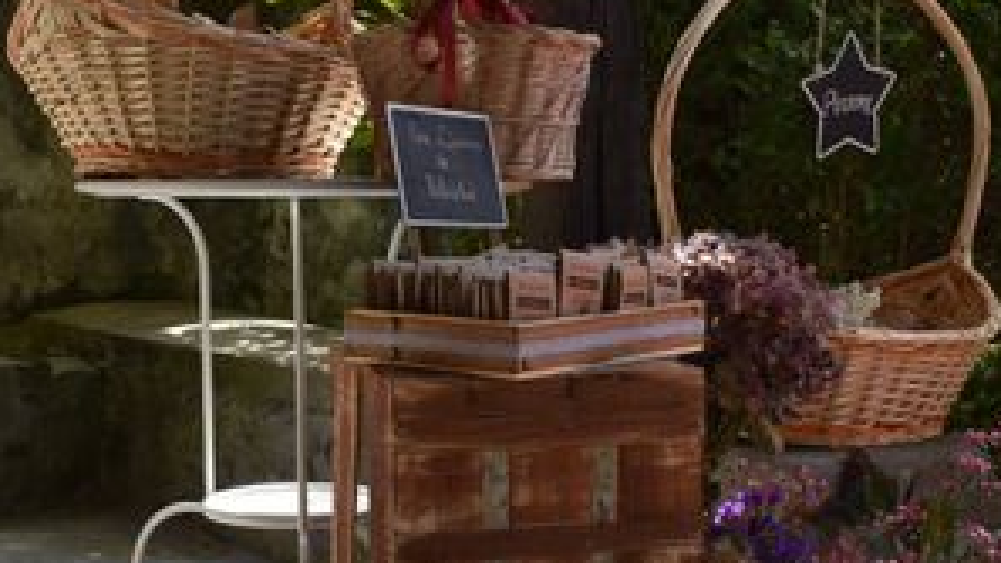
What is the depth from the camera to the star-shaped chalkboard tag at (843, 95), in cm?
398.8
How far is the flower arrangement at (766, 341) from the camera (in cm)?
330.9
